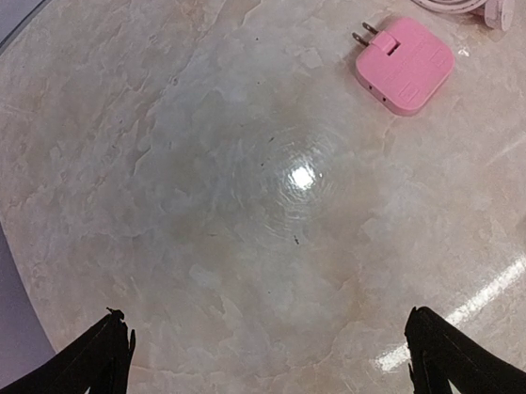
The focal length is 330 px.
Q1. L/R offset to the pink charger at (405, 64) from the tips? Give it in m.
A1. right: 0.098 m

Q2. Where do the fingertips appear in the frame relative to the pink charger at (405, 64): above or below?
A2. below

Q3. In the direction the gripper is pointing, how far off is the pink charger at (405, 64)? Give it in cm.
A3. 15.5 cm

